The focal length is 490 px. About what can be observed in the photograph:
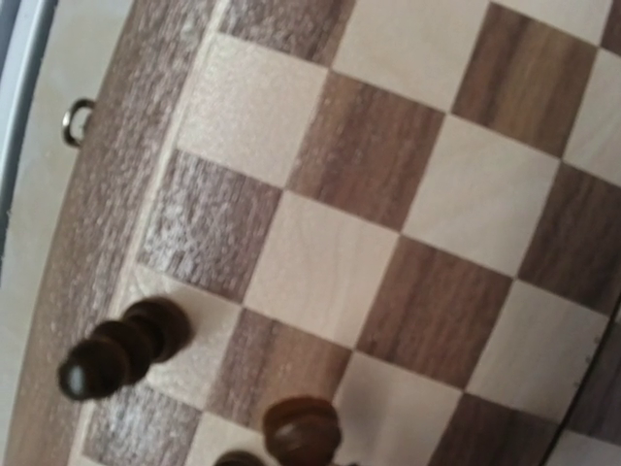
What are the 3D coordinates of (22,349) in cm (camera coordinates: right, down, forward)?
(-9.8, 4.0, 15.4)

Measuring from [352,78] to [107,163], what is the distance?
6.5 centimetres

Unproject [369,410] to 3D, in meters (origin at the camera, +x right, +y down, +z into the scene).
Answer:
(0.016, 0.044, 0.120)

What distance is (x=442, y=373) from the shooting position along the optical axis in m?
0.117

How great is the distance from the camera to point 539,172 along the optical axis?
0.112 meters

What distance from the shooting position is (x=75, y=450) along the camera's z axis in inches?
5.09

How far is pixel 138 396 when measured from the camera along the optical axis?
0.126m

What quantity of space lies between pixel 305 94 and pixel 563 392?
0.324ft

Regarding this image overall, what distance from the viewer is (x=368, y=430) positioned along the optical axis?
0.394 feet

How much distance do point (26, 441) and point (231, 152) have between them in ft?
0.347

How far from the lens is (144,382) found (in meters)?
0.125

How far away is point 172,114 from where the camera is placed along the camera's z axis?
0.392 ft

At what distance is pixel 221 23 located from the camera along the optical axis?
0.117 m

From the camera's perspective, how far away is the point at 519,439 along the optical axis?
11.6cm

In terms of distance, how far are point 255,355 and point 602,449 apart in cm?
9.6

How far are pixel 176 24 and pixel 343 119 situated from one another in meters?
0.049

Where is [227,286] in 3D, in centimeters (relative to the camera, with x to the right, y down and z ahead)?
(-1.9, 1.3, 12.1)

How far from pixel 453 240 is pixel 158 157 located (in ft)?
0.246
